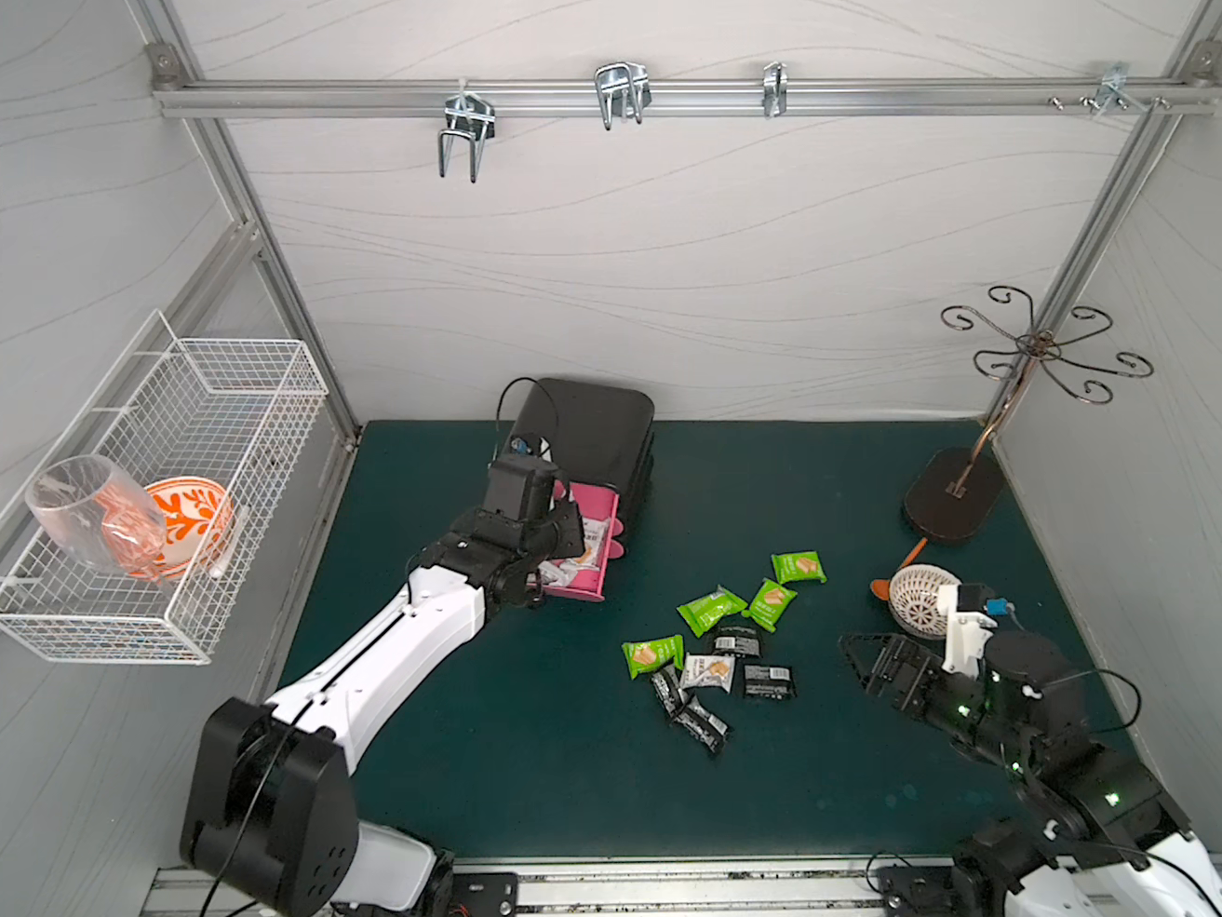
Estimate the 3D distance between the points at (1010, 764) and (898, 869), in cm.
28.1
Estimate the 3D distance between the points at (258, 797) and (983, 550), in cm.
102.0
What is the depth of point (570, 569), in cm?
91.3
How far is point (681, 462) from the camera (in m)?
1.157
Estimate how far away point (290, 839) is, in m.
0.417
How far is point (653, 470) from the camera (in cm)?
114.4
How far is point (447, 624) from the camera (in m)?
0.548
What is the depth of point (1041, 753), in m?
0.543
